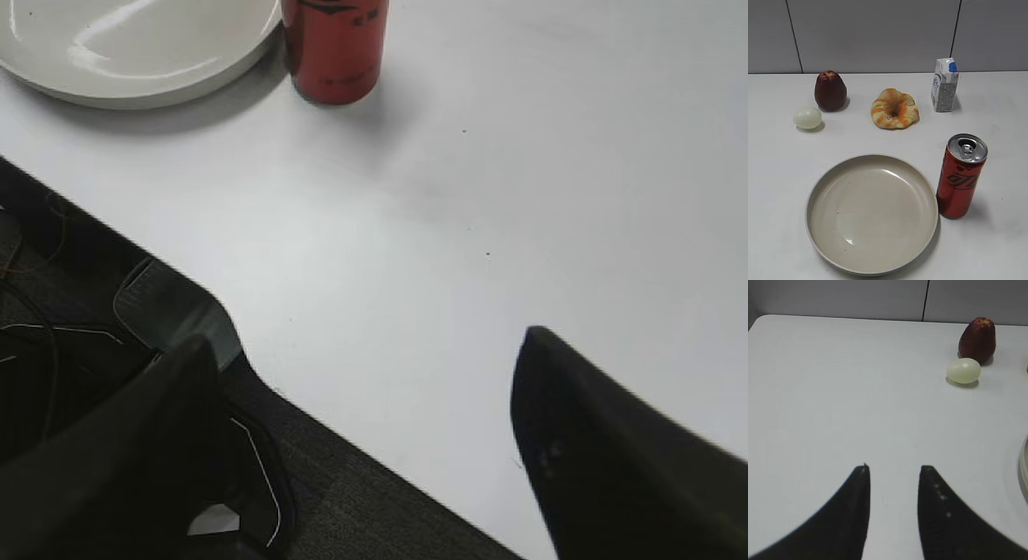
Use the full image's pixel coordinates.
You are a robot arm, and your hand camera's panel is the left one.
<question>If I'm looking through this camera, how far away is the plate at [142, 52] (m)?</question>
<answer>0.326 meters</answer>
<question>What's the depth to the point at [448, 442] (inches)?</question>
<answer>10.6 inches</answer>
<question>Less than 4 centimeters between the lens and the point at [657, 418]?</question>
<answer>nope</answer>
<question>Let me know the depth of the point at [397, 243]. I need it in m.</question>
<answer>0.296 meters</answer>
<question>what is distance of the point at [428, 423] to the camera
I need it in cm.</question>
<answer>27.1 centimeters</answer>
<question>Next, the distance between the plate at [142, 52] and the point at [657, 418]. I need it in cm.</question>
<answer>32.8 centimeters</answer>
